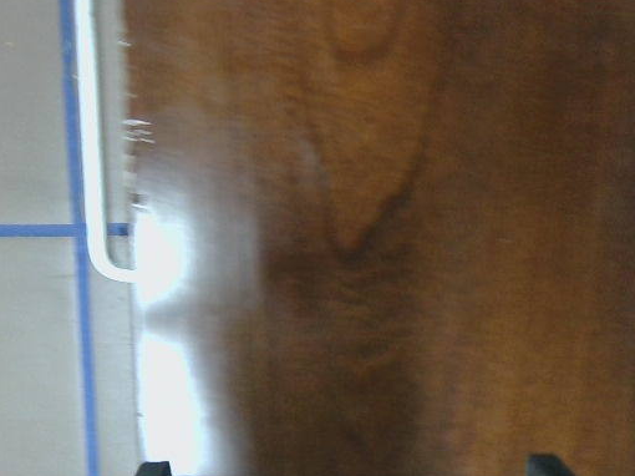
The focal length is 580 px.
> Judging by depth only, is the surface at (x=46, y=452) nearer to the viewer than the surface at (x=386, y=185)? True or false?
False.
